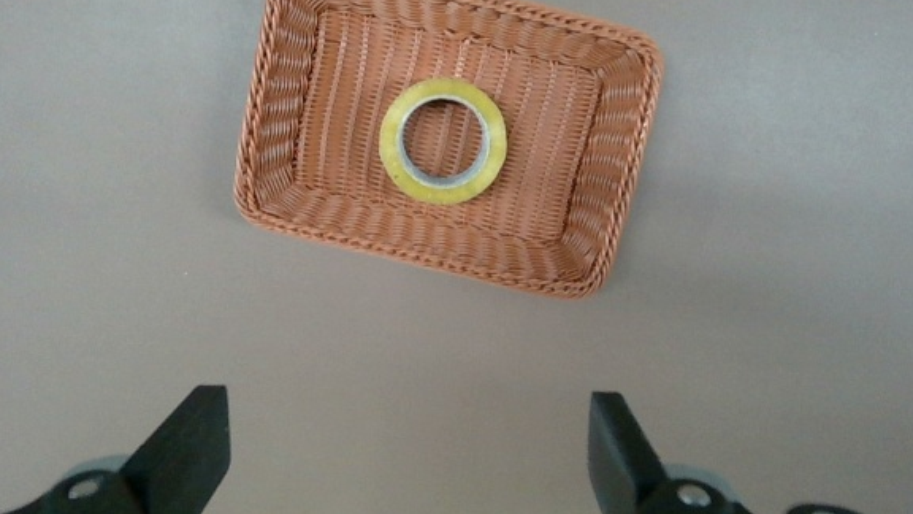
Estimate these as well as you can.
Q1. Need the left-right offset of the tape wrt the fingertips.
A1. 0.5 in to the right

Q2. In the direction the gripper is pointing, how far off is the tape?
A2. 15.3 in

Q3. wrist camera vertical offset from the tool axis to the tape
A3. 1.2 in up

